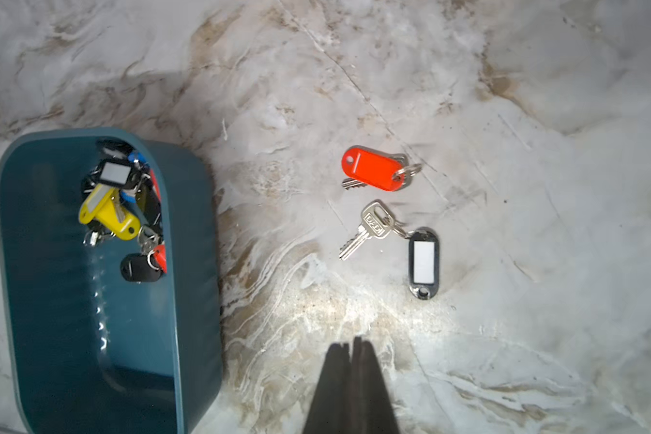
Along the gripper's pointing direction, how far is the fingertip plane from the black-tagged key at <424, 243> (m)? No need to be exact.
~0.13 meters
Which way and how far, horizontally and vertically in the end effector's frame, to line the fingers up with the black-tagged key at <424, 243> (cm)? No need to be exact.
5 centimeters right, 6 centimeters down
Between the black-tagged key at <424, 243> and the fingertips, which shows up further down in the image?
The fingertips
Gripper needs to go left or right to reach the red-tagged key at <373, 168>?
Right
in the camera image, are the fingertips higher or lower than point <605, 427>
Higher
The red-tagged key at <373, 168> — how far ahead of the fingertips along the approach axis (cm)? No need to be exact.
~16 centimeters
